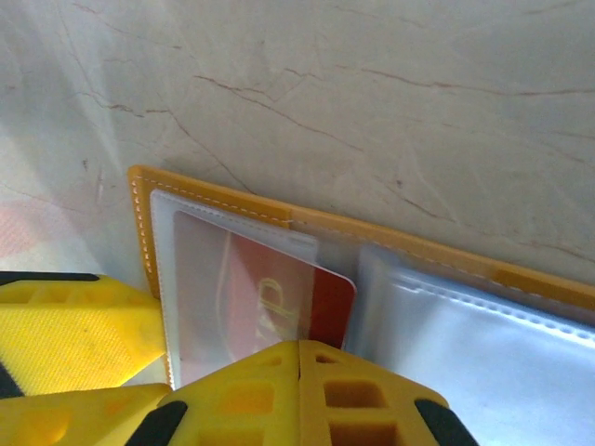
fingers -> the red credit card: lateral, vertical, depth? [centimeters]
0.8 centimetres to the right, then 1.7 centimetres up, then 0.3 centimetres forward
